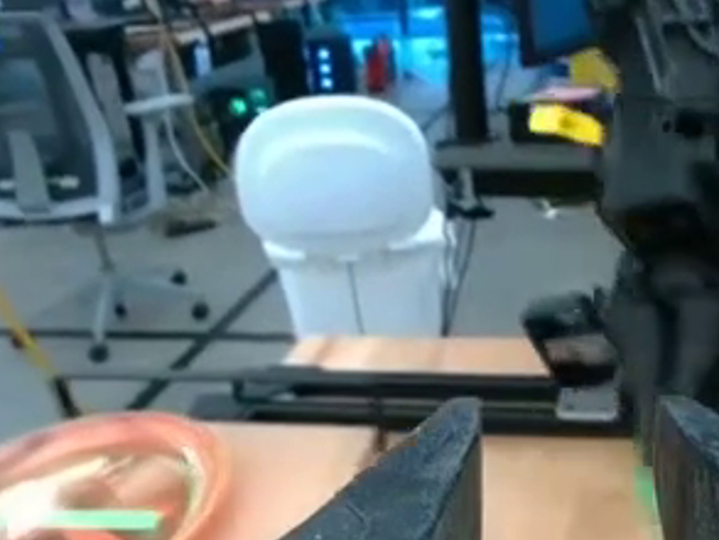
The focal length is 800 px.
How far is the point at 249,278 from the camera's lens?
323.6 cm

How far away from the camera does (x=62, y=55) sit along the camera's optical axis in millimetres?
2607

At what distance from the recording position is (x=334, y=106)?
1693mm

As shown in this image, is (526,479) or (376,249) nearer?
(526,479)

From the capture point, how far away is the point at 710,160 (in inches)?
13.57

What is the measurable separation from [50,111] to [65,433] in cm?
241.6

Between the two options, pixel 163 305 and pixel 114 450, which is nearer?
pixel 114 450

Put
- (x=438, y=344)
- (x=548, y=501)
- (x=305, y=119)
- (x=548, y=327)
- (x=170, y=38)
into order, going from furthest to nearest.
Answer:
(x=170, y=38), (x=305, y=119), (x=438, y=344), (x=548, y=501), (x=548, y=327)

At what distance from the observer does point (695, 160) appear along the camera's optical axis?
1.125 ft

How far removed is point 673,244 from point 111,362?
2580mm

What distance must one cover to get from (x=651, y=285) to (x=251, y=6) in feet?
16.438

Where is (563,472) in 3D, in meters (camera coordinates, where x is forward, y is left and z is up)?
(0.617, -0.164, -0.163)

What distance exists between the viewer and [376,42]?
5433 millimetres

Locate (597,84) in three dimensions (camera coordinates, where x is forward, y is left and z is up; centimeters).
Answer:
(108.9, -33.5, 26.1)

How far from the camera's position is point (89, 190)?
2749 mm

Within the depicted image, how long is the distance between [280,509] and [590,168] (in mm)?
656

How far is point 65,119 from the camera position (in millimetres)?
2696

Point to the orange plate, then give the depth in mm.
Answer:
[55,509], 424 mm
